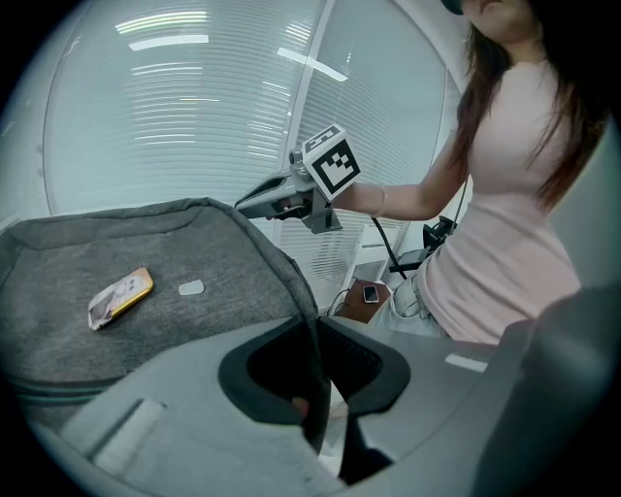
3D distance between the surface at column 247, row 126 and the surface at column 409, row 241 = 140.8 centimetres
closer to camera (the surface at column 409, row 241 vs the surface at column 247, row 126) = the surface at column 247, row 126
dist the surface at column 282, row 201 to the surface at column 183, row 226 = 14.1 centimetres
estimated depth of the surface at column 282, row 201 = 20.2 centimetres
